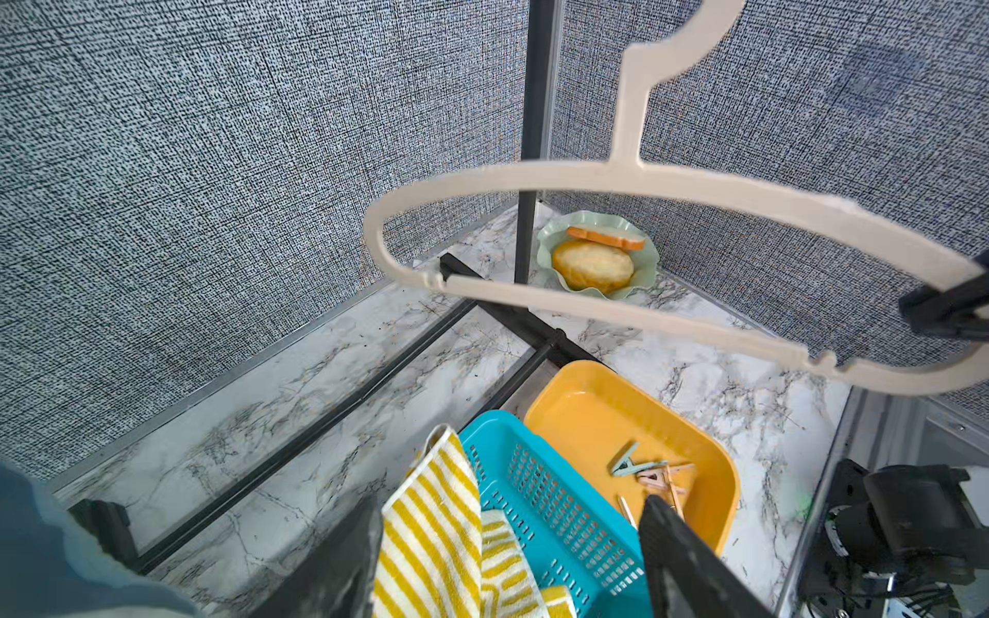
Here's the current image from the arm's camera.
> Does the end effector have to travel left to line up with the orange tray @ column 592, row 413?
no
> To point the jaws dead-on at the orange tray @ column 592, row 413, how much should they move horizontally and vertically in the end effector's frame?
Right 12.6 cm and down 25.6 cm.
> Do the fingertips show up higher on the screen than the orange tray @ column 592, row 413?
No.
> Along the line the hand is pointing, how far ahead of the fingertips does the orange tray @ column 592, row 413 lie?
Approximately 32.2 cm.
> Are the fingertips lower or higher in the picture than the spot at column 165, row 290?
Lower.
